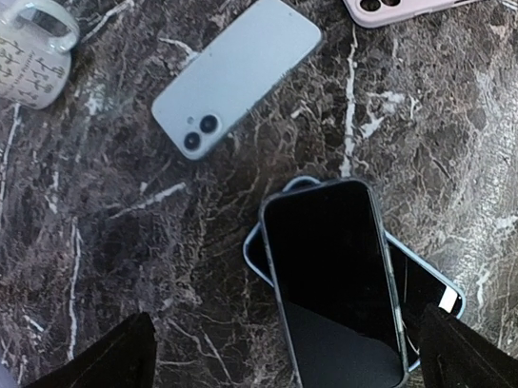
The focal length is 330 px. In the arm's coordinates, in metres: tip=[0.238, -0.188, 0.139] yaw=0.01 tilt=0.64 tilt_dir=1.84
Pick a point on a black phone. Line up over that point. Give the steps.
Black phone: at (331, 283)
Going straight down, the gripper lands at: (320, 279)
Gap right in the picture ≈ 0.007 m
Gap up in the picture ≈ -0.003 m
Picture right, in the arm's axes = (cos(yaw), sin(yaw)) = (cos(0.01), sin(0.01)) = (1.000, 0.010)
Picture up, in the arm's axes = (-sin(yaw), cos(yaw)) = (-0.010, 1.000)
Move = gap right * picture right + gap up * picture up = 0.007 * (1.000, 0.010) + (-0.003) * (-0.010, 1.000) = (0.007, -0.003) m
Target = tip + move = (0.238, -0.188) + (0.007, -0.003) = (0.245, -0.191) m
Length of the move = sqrt(0.007^2 + (-0.003)^2) = 0.008 m
Already lined up (within 0.02 m)? 0.008 < 0.02, so yes
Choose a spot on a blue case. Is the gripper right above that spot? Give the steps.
Blue case: at (425, 284)
Going straight down, the gripper lands at: (320, 279)
Gap right in the picture ≈ 0.069 m
Gap up in the picture ≈ -0.009 m
Picture right, in the arm's axes = (cos(yaw), sin(yaw)) = (cos(0.01), sin(0.01)) = (1.000, 0.010)
Picture up, in the arm's axes = (-sin(yaw), cos(yaw)) = (-0.010, 1.000)
Move = gap right * picture right + gap up * picture up = 0.069 * (1.000, 0.010) + (-0.009) * (-0.010, 1.000) = (0.069, -0.008) m
Target = tip + move = (0.238, -0.188) + (0.069, -0.008) = (0.307, -0.196) m
Length of the move = sqrt(0.069^2 + (-0.008)^2) = 0.069 m
Lined up (within 0.02 m)? 0.069 >= 0.02, so no
